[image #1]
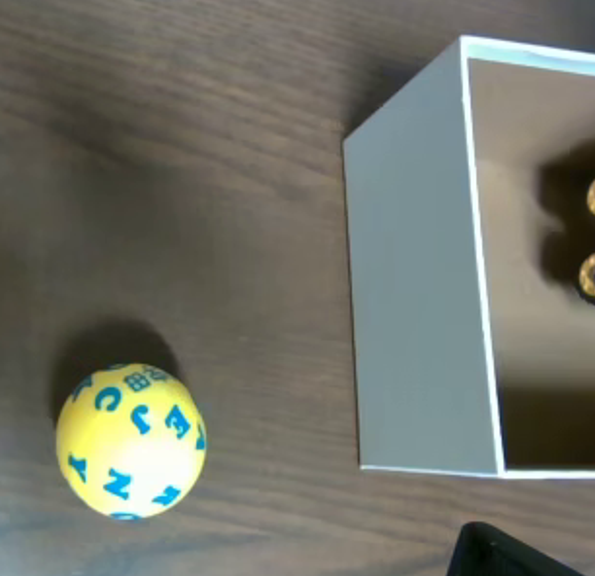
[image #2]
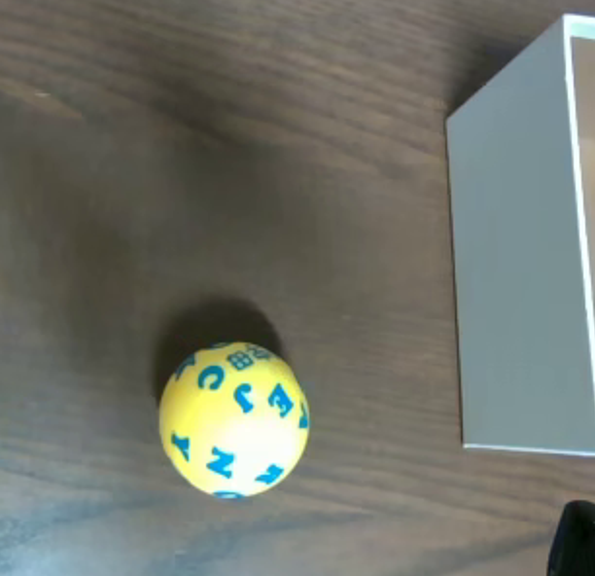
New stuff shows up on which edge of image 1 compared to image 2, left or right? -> right
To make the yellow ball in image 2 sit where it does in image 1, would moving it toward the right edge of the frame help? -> no
